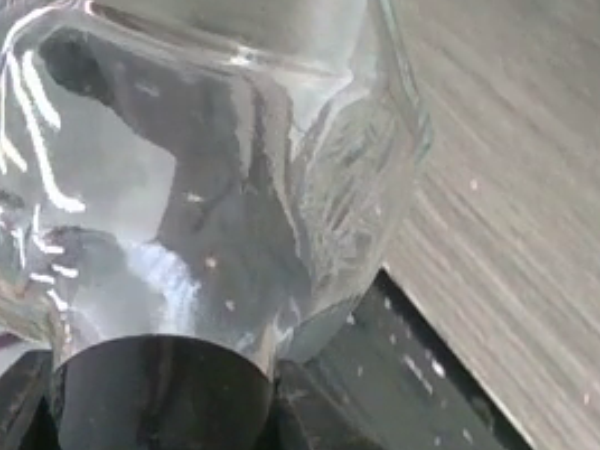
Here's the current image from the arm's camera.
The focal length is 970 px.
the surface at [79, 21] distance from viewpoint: 0.127 meters
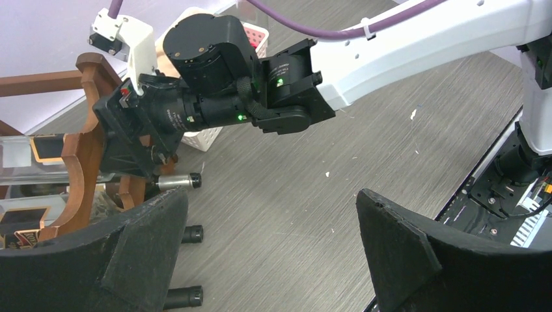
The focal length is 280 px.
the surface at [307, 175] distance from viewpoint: 0.537 meters
